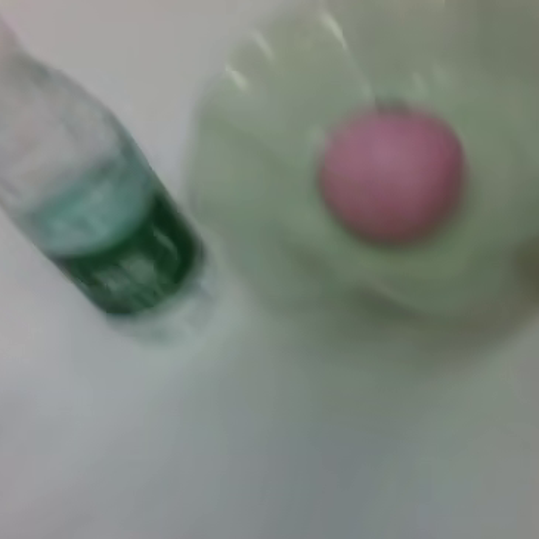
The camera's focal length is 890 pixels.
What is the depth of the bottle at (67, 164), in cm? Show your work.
Actual span ≈ 5.8 cm
Endpoints: (7, 216), (118, 121)
Span in the image = √((118 - 7)² + (216 - 121)²) = 146 px
Depth = focal length · actual span / span in the image = 890 · 5.8 / 146 = 35.4 cm
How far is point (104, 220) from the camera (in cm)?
36.1
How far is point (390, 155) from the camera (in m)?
0.385
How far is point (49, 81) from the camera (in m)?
0.336
